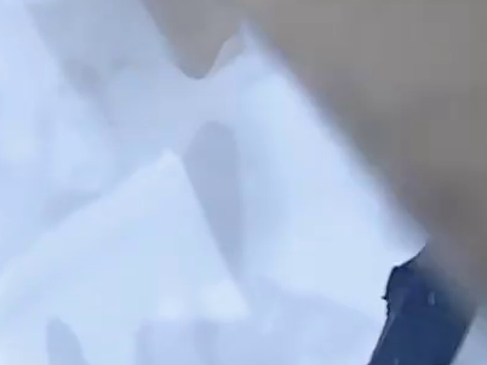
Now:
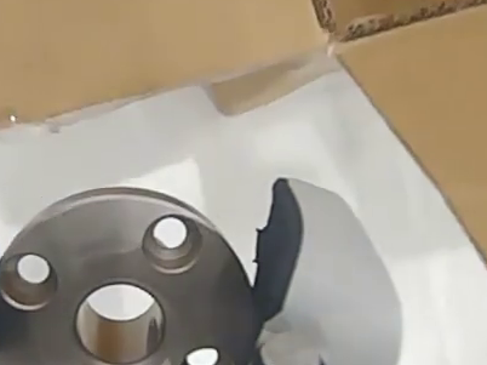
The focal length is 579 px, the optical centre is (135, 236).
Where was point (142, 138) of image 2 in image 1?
[97, 144]
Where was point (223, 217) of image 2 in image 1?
[232, 222]
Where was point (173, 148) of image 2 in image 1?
[141, 144]
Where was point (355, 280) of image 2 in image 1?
moved
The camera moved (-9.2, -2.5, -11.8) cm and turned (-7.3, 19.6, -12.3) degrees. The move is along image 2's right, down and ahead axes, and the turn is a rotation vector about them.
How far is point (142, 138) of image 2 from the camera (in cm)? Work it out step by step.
In image 1: (97, 144)
Lens distortion: small
With the camera's turn undone = (97, 144) rotated by (7.3, -19.6, 12.3) degrees = (-86, 26)
Disparity in x = -86 − 142 = -228 px
Pixels from centre = -86 − 135 = -221 px
Depth = (focal length × move right − pixels from centre × move ahead) ÷ disparity = (579 × (-9.2) − (-221) × (-11.8)) ÷ (-228) = (-5326.8 − 2607.8) ÷ (-228) = -7934.6 ÷ (-228) = 34.8 cm
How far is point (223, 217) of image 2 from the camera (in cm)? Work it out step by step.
In image 1: (232, 222)
Lens distortion: small
With the camera's turn undone = (232, 222) rotated by (7.3, -19.6, 12.3) degrees = (42, 147)
Disparity in x = 42 − 223 = -181 px
Pixels from centre = 42 − 135 = -93 px
Depth = (focal length × move right − pixels from centre × move ahead) ÷ disparity = (579 × (-9.2) − (-93) × (-11.8)) ÷ (-181) = (-5326.8 − 1097.4) ÷ (-181) = -6424.2 ÷ (-181) = 35.5 cm
